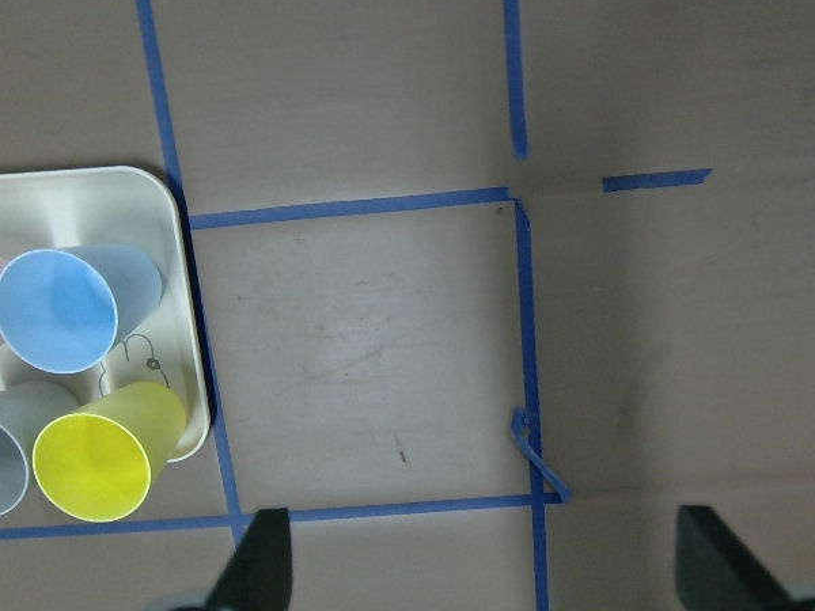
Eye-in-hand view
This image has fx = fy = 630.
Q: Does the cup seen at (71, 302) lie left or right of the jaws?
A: Left
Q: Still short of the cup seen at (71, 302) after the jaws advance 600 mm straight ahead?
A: Nope
